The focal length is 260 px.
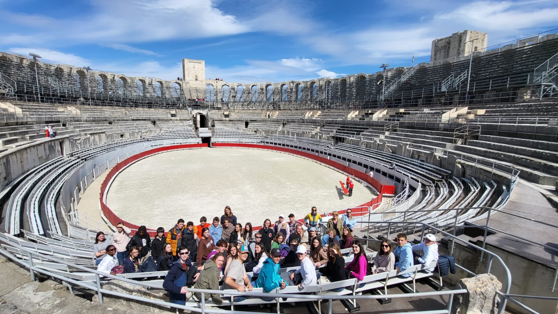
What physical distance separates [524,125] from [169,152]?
103 feet

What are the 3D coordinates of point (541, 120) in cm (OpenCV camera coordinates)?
(1351, -186, 1359)

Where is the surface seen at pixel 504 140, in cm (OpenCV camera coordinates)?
(1160, -87, 1356)

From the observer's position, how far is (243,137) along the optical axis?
40.0 m

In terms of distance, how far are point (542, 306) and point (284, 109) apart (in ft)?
167

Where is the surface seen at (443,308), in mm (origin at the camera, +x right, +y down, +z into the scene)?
(2608, 2392, 4172)

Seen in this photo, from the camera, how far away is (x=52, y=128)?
19.4m

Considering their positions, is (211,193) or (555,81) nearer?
(211,193)

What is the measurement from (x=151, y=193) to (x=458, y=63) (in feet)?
108

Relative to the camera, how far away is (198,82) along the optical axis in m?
57.5

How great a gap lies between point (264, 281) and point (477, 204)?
7952 mm

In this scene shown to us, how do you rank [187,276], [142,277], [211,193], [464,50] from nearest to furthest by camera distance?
[187,276], [142,277], [211,193], [464,50]

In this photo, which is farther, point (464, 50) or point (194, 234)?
point (464, 50)

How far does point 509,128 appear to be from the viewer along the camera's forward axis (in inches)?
549

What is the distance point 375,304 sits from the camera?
14.4ft

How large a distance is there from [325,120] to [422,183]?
23593mm

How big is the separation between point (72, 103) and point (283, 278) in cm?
4513

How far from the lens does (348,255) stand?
6.00m

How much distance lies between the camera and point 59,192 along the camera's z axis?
1112 cm

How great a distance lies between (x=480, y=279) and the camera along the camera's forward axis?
11.7 feet

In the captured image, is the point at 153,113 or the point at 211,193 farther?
the point at 153,113

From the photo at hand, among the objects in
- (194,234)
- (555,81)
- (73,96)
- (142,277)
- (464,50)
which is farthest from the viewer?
(73,96)

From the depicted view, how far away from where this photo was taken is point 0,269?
446 cm
